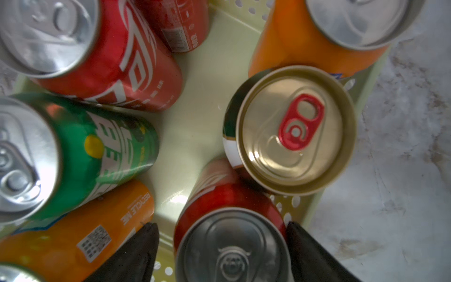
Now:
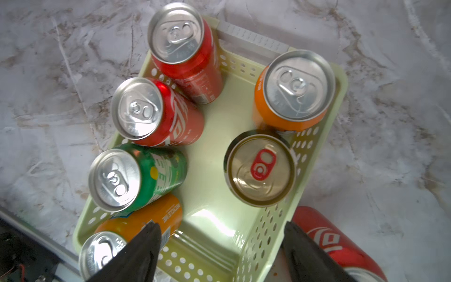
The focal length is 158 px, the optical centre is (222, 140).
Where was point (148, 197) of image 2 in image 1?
[84, 189]
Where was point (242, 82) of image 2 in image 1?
[236, 24]
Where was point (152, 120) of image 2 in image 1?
[78, 39]
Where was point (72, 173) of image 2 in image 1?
out of view
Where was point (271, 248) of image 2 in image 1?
hidden
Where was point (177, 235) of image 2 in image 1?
hidden
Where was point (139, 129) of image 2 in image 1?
[49, 58]
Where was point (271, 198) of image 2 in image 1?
[310, 181]
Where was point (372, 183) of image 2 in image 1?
[381, 158]
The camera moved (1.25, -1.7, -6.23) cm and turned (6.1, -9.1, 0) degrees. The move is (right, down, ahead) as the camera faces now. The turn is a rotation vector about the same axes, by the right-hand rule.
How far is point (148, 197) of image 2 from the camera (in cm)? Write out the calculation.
In image 1: (84, 189)
Lens distortion: small
Without the rotation = (84, 189) rotated by (-6.1, 9.1, 0) degrees = (119, 201)
Disparity in x = 119 - 148 = -29 px
Pixels from centre = 119 - 222 = -103 px
Depth = (focal length * move right - pixels from centre * move ahead) / disparity = (158 * 1.25 - (-103) * (-6.23)) / (-29) = (197.5 - 641.69) / (-29) = -444.19 / (-29) = 15.3 cm
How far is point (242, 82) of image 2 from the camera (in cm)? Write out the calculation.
In image 1: (236, 24)
Lens distortion: small, but non-square pixels can throw off triangulation
Depth: about 24.7 cm
